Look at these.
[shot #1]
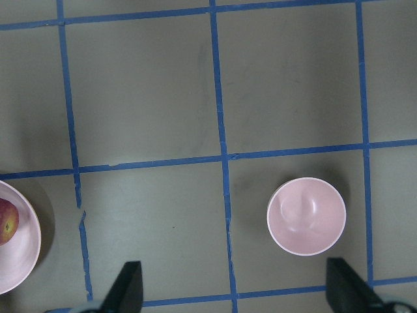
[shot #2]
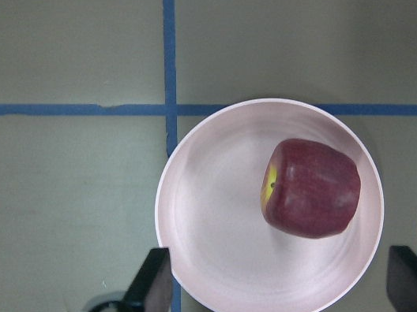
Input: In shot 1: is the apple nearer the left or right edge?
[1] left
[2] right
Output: [1] left
